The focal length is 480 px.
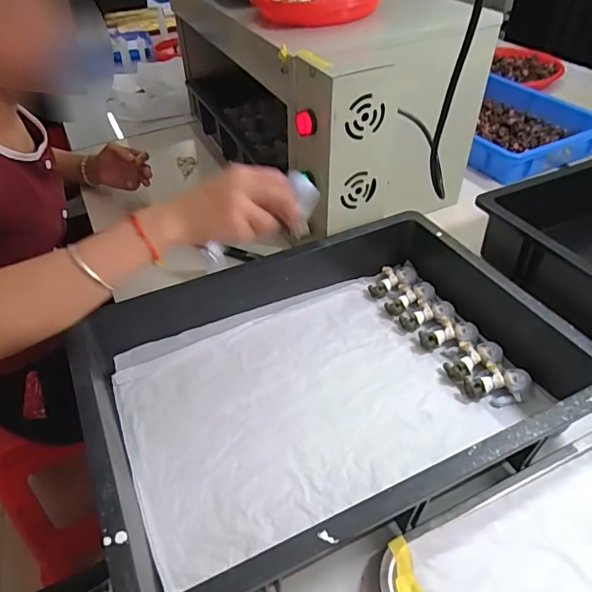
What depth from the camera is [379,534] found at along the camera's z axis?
0.42 metres

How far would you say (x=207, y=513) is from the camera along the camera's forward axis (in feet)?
1.43

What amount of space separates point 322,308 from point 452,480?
0.30 meters

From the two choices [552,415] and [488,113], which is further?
[488,113]

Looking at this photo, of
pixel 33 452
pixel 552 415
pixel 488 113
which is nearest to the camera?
pixel 552 415

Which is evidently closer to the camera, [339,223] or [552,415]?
[552,415]

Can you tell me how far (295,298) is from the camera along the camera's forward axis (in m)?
0.61

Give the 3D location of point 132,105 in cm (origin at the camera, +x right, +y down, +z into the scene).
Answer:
(-39.2, -45.5, 112.1)

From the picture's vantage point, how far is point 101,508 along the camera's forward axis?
0.35 m

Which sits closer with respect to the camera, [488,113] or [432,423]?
[432,423]

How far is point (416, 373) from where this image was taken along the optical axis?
55.1 cm

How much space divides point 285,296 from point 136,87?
0.81 metres

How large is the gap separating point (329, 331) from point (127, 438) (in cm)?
26.2

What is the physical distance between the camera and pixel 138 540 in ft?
1.35

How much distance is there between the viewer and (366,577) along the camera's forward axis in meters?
0.41

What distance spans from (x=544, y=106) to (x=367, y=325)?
655 millimetres

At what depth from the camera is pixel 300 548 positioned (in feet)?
1.08

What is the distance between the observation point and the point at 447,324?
0.58 m

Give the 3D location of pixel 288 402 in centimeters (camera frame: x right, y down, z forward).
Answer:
(-1.0, 11.6, 52.3)

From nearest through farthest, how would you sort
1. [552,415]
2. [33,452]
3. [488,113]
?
1. [552,415]
2. [33,452]
3. [488,113]

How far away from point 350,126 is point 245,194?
156 millimetres

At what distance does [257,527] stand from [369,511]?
0.403 feet

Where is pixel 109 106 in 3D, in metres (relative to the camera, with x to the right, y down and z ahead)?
(-0.453, -0.460, 1.136)
